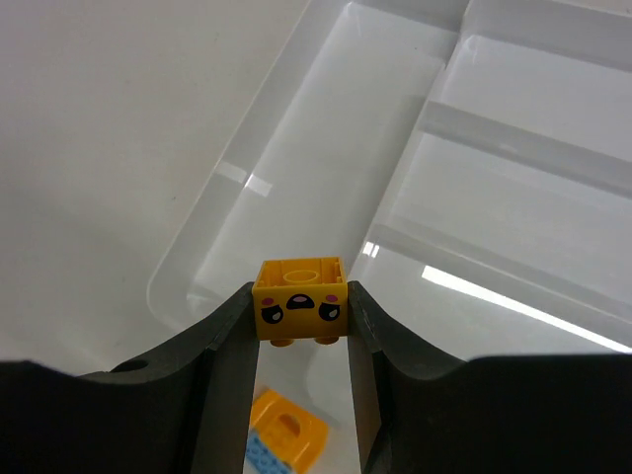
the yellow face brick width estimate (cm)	3.0
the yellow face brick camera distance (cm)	12.6
